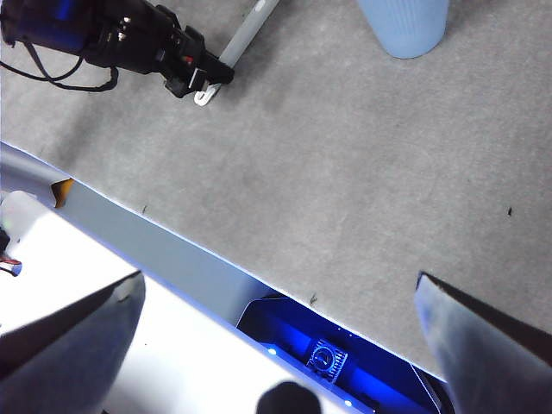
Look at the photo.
How far off is the blue cup from the hand's fingertips (mm)? Answer: Approx. 243mm
